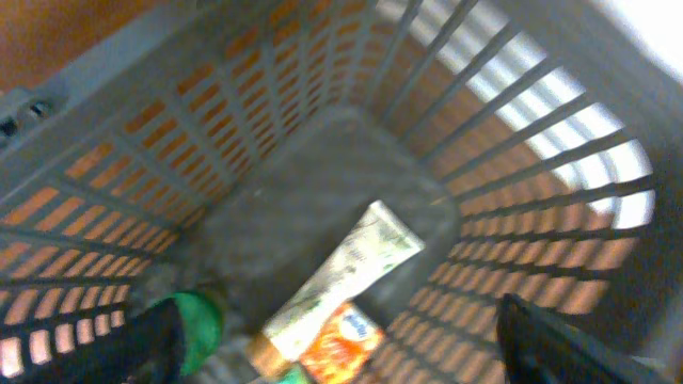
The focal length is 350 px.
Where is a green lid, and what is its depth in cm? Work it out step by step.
Pixel: (200, 314)
Edge pixels: (194, 292), (203, 362)
Size in pixels = √((203 − 194)² + (362 − 292)²) = 71 px
Physical size ≈ 5.7 cm
Distance = focal length × physical size / size in pixels = 350 × 5.7 / 71 = 28.1 cm
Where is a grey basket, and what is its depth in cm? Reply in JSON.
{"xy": [292, 100], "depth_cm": 32.5}
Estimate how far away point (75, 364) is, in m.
0.061
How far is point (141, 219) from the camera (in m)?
0.270
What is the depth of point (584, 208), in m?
0.260
